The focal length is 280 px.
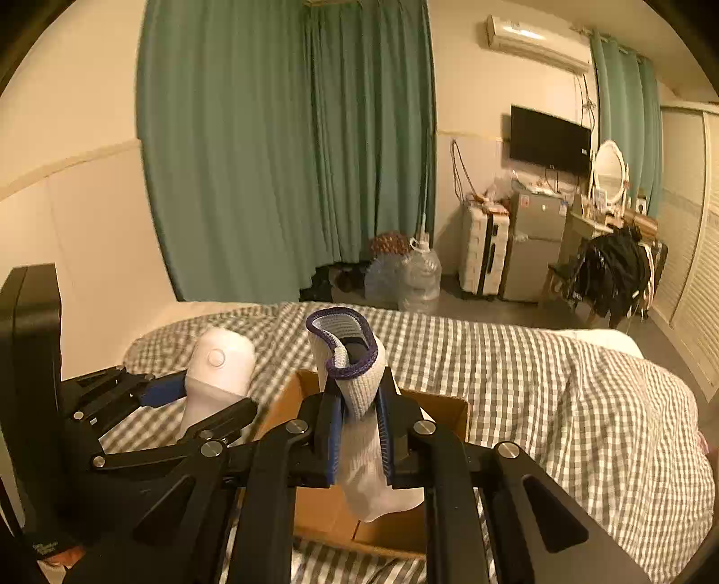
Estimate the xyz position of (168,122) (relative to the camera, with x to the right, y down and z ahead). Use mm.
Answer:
(-678, -635, 649)

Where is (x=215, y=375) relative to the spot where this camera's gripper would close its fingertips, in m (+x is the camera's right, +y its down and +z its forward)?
(-0.086, 0.007, 0.014)

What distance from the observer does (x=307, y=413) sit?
0.286 feet

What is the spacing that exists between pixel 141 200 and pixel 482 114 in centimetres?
214.2

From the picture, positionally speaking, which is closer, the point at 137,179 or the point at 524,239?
the point at 137,179

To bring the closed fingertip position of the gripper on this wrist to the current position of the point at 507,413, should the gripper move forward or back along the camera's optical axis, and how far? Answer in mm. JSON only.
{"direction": "forward", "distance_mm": 215}

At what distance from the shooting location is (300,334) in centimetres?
52.4

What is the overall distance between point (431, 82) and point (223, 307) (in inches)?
80.72

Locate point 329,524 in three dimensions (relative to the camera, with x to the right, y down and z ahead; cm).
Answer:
(-3.7, 27.6, 25.9)

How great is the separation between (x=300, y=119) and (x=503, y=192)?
1.567 meters

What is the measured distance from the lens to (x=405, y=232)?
229.1cm

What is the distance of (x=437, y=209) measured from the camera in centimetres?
204.1

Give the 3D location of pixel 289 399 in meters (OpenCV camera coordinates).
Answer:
(-0.089, 0.122, 0.324)

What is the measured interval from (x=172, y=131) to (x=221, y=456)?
1102 millimetres

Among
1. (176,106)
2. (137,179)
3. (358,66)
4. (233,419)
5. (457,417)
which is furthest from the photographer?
(358,66)

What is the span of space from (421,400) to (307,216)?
6.278 feet

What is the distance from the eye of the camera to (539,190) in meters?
1.487

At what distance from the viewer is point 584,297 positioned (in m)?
1.017

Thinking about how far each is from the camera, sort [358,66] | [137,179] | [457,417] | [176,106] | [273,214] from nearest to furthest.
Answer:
[457,417]
[137,179]
[176,106]
[273,214]
[358,66]

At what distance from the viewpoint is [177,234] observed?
81.7 cm

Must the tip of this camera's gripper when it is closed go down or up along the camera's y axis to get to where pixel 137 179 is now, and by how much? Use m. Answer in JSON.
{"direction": "up", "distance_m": 0.398}

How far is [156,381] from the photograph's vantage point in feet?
0.460

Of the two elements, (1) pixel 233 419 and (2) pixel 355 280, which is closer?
(1) pixel 233 419

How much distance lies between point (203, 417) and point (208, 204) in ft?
3.603

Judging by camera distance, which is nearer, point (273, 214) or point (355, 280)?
point (273, 214)

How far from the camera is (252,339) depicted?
468mm

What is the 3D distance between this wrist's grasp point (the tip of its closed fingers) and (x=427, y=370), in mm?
345
